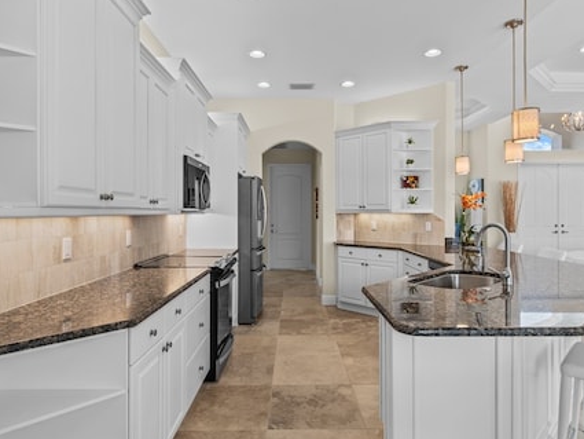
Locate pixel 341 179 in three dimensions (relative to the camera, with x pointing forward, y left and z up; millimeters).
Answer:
(5732, -701, 580)

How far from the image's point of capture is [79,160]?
5.70 feet

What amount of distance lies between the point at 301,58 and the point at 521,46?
7.03ft

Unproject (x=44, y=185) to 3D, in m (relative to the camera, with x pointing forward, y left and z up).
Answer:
(1.53, 0.96, 0.14)

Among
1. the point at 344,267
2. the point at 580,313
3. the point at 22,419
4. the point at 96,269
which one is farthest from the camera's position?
the point at 344,267

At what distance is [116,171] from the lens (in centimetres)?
211

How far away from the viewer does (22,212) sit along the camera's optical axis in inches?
58.3

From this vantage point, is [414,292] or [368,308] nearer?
[414,292]

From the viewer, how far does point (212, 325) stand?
3.18 m

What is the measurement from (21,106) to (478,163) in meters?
7.94

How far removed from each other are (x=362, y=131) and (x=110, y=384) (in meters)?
4.56

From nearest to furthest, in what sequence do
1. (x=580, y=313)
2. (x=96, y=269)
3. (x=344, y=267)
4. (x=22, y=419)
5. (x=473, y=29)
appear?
1. (x=22, y=419)
2. (x=580, y=313)
3. (x=96, y=269)
4. (x=473, y=29)
5. (x=344, y=267)

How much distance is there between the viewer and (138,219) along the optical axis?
3.31 meters

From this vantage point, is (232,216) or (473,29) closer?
(473,29)

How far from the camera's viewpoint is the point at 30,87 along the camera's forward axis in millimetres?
1471

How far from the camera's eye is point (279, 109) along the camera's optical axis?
18.7 feet

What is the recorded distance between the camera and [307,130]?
5.74 metres

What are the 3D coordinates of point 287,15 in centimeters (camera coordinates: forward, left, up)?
(315, 4, 164)

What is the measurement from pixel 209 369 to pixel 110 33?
2.45m

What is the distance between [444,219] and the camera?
5218 millimetres

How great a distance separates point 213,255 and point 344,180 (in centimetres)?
240

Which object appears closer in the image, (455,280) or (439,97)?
(455,280)

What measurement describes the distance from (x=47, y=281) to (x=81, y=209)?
1.94 ft
